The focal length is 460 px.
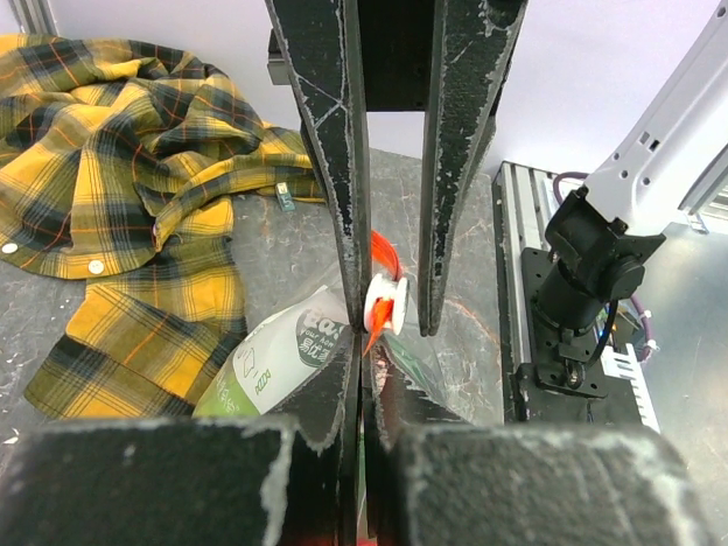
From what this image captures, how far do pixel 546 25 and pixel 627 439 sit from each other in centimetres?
66.9

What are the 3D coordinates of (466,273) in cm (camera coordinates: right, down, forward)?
(11.8, 0.1, 52.6)

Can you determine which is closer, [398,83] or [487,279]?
[398,83]

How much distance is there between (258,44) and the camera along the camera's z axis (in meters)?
0.651

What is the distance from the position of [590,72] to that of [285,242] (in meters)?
0.469

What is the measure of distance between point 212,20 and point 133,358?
20.30 inches

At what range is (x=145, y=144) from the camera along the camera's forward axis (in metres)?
0.469

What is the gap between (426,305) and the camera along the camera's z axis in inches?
4.71

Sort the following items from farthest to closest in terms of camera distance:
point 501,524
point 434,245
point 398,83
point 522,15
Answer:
point 398,83
point 434,245
point 522,15
point 501,524

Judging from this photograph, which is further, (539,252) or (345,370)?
(539,252)

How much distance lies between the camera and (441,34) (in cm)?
9.3

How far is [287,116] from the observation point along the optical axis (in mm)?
716

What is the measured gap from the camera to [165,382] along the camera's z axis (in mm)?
356

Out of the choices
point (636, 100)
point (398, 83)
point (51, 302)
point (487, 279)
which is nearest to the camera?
point (398, 83)

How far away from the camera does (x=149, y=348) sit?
1.133 ft

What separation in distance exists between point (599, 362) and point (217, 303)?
38.1cm

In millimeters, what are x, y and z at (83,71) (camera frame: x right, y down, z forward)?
(-361, -259, 585)

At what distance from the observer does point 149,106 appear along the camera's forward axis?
47.7cm

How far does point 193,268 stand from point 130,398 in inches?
5.54

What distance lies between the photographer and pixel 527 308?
497mm

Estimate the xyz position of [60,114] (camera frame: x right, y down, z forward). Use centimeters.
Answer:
(-32.8, -17.1, 49.0)

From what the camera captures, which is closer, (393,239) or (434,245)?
(434,245)

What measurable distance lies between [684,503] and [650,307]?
59.2 centimetres
